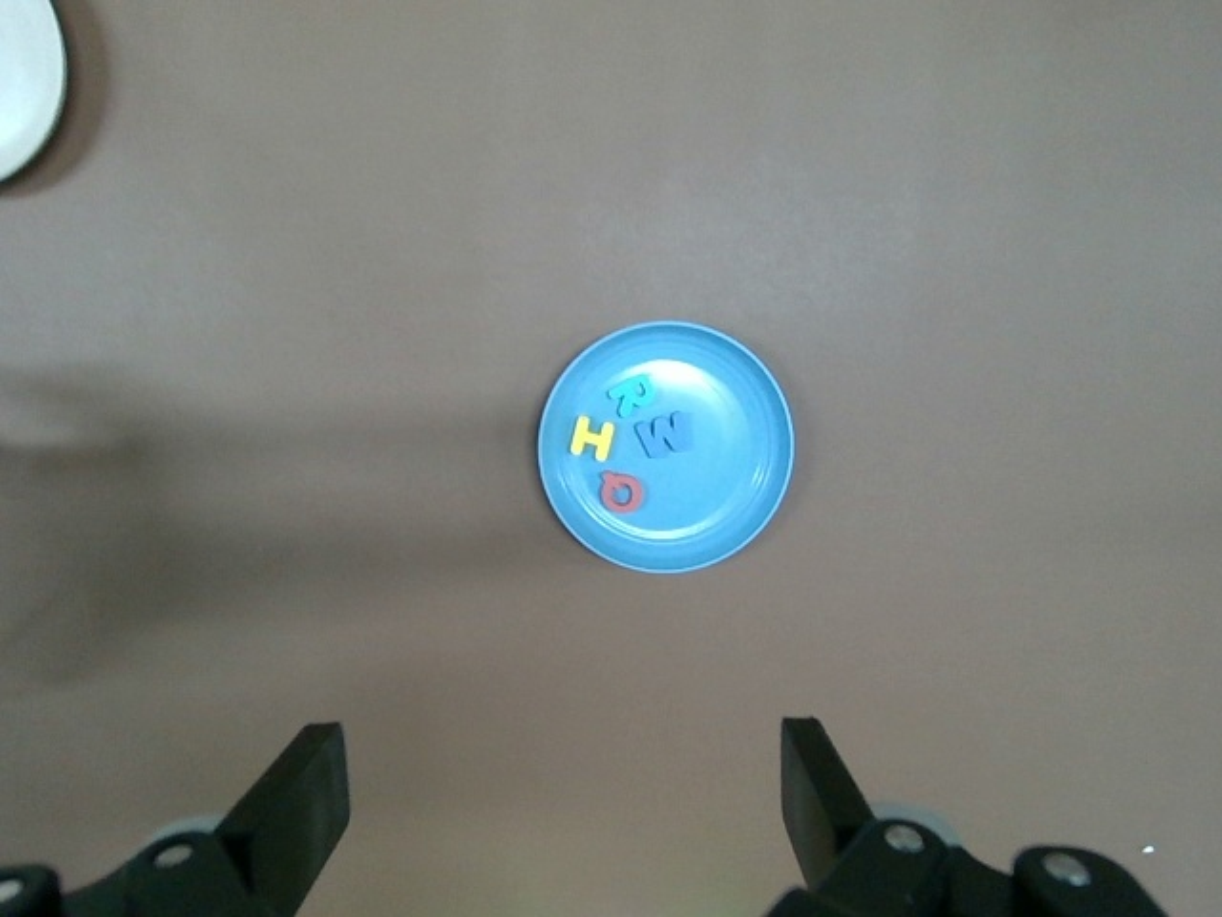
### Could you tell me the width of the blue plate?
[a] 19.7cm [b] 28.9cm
[a] 19.7cm

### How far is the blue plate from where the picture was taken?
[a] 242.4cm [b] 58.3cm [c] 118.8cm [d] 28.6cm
[b] 58.3cm

